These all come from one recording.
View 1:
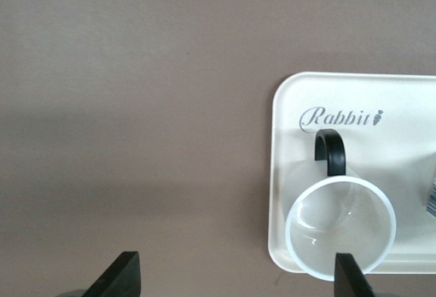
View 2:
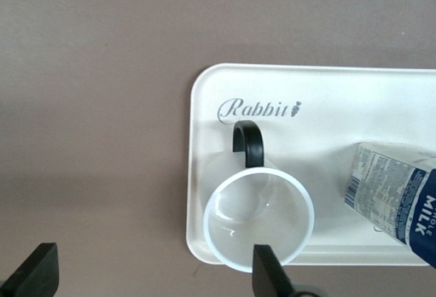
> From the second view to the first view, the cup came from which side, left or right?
left
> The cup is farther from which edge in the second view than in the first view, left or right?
right
